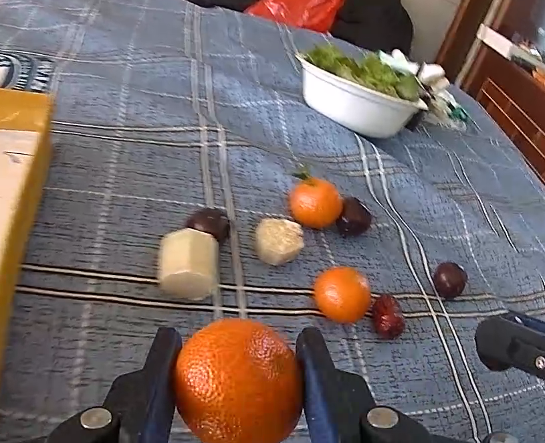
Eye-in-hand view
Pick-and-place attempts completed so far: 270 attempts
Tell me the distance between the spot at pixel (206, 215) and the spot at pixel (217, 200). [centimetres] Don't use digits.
five centimetres
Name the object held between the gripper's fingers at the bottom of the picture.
It is a round orange fruit that looks like a mandarin or a small orange.
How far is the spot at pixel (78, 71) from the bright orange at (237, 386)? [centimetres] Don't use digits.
thirty-seven centimetres
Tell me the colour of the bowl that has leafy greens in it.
The bowl is white.
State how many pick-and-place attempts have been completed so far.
So far, 270 attempts have been completed.
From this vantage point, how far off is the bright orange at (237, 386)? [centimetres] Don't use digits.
nine centimetres
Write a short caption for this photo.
A gripper holds an orange fruit above a checked cloth scattered with small pieces of food.
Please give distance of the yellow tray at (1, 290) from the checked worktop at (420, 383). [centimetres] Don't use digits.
twenty-four centimetres
